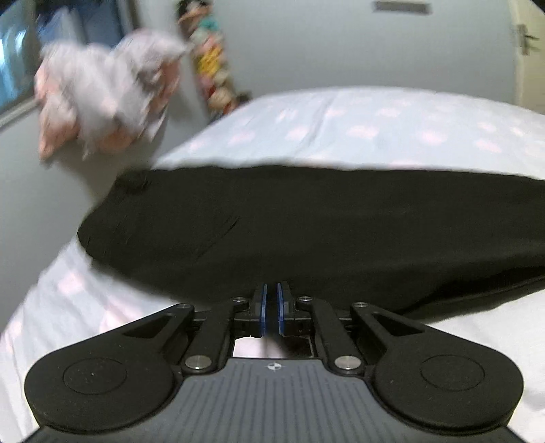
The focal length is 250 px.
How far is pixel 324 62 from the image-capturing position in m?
1.52

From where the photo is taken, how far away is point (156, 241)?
288 millimetres

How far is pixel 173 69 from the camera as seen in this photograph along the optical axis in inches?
48.39

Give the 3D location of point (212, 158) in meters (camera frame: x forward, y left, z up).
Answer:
(0.538, 0.134, 0.149)

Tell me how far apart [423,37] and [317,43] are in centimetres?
77.8

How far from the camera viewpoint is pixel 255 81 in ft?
5.77

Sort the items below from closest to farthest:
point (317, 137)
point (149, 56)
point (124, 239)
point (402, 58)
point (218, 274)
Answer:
1. point (218, 274)
2. point (124, 239)
3. point (317, 137)
4. point (149, 56)
5. point (402, 58)

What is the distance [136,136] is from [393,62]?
5.532 feet

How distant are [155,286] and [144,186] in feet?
0.58

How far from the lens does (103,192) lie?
109.1cm

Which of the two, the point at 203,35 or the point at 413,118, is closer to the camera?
the point at 413,118

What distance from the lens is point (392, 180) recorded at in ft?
1.09

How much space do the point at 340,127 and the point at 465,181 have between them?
0.33 m

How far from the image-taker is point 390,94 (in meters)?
0.81

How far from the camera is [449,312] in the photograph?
176mm

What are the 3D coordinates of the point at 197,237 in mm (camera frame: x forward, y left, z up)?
(285, 87, -13)

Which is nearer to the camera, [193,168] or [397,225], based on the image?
[397,225]
